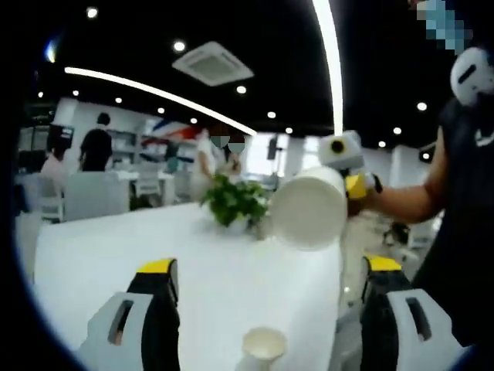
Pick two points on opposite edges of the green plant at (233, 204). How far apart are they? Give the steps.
Actual size ~ 23.1 cm
Endpoints: (229, 224), (239, 181)
Apparent size = sqrt((239 - 229)**2 + (224 - 181)**2) = 44 px
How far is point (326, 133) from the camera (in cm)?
538.6
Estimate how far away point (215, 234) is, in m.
0.818
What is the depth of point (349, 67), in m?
1.827
